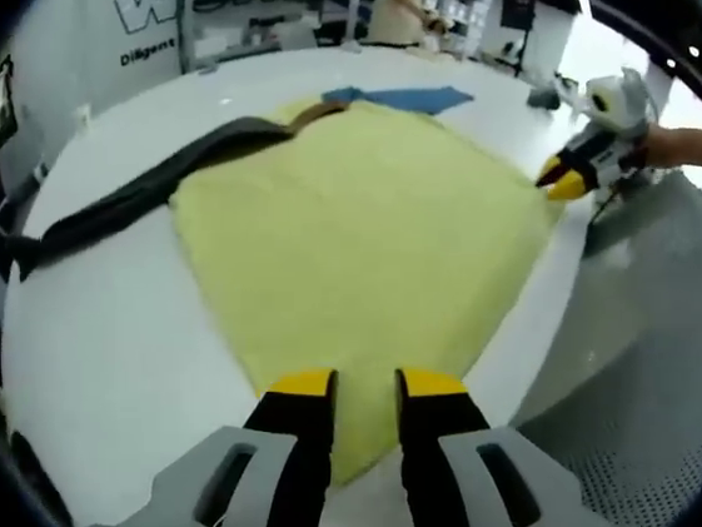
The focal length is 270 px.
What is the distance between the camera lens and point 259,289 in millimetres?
165

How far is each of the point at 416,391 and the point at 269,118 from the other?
1.219 feet

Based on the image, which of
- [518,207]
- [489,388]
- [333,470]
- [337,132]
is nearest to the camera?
[333,470]

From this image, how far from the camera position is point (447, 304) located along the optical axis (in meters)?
0.168

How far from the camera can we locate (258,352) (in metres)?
0.140

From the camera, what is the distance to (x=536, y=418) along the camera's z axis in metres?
0.116

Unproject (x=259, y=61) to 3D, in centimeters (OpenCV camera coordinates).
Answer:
(-32.6, -67.9, 68.2)

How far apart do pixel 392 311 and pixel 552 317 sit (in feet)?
0.439

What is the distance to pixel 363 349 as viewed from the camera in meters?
0.146

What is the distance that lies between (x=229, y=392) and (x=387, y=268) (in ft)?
0.422

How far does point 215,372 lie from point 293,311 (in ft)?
0.201

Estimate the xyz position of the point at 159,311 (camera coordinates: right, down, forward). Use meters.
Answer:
(-0.133, 0.034, 0.149)

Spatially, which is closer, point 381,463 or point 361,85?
point 381,463

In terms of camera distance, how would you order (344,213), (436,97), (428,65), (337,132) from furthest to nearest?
(428,65) → (436,97) → (337,132) → (344,213)

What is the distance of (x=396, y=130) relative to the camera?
320 mm

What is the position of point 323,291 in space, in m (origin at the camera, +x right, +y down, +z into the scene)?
(-0.017, 0.017, 0.168)

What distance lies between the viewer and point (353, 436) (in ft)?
0.381

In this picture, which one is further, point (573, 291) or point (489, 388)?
point (573, 291)

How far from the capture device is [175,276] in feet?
0.548

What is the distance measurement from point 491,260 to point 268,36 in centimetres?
242.3

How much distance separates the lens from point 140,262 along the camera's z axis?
0.171 meters

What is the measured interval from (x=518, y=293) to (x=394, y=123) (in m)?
0.280

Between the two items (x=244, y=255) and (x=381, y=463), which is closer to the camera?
(x=381, y=463)
